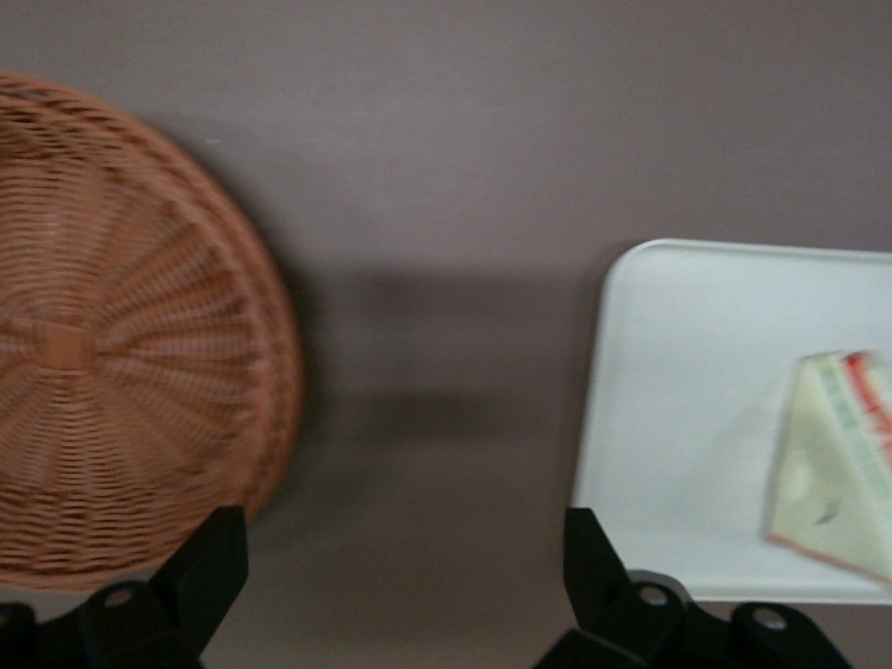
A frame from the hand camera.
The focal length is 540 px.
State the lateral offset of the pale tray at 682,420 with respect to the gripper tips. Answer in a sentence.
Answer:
Taken left-right from the claw, the pale tray at 682,420 is located 17.5 cm to the right.
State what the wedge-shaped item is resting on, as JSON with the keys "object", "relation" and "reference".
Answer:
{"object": "wedge-shaped item", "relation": "on", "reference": "white tray"}
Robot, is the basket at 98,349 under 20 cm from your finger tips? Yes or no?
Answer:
no
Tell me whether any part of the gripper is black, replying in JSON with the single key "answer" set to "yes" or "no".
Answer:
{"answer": "yes"}
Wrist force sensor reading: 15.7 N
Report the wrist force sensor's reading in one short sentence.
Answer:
The wrist force sensor reads 15.7 N.
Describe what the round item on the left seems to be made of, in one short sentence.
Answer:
It seems to be made of woven wicker.
